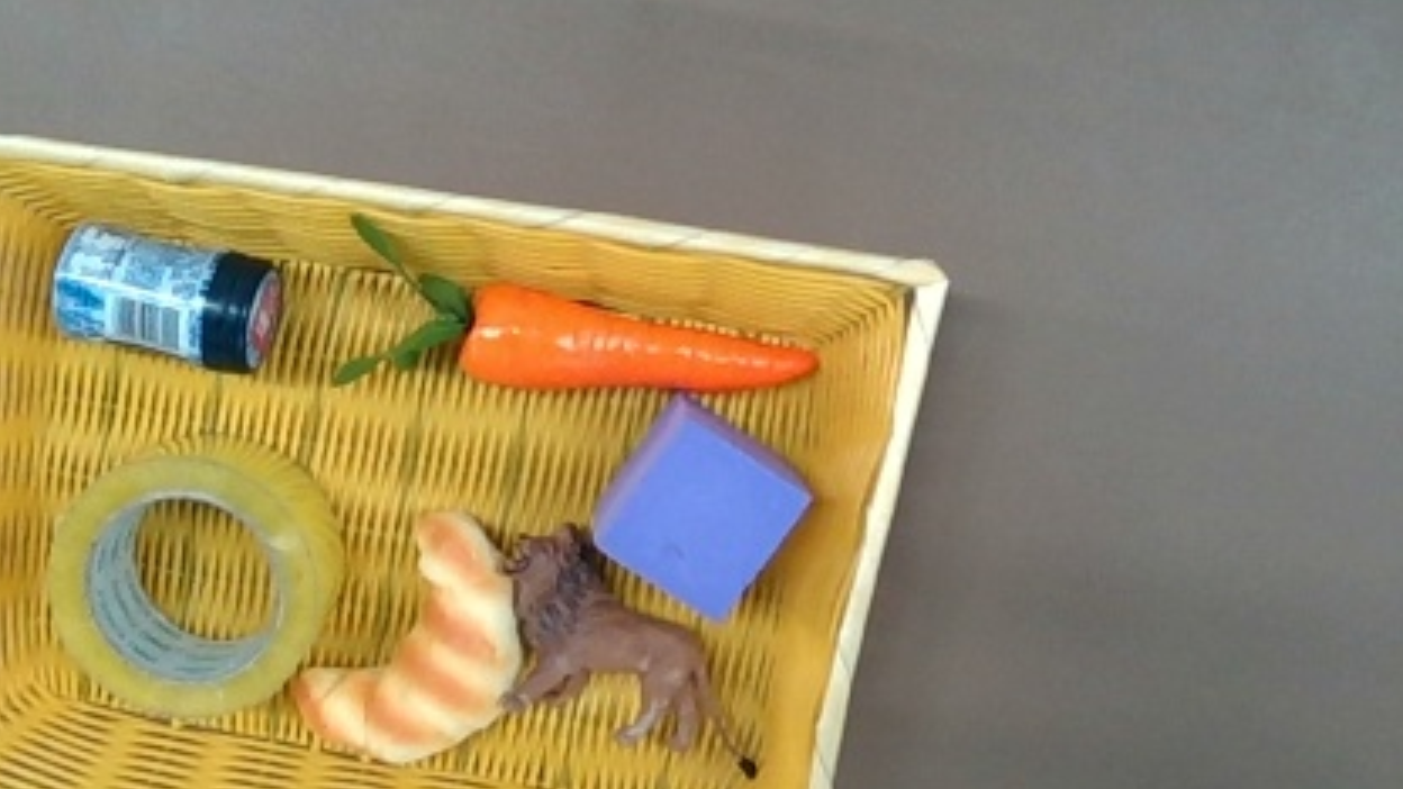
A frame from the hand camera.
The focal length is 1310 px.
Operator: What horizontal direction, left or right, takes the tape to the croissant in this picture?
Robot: Right.
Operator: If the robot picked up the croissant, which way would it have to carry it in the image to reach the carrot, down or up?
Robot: Up.
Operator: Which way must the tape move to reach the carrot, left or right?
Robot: Right.
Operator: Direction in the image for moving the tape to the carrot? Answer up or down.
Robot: Up.
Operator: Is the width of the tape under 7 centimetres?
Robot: No.
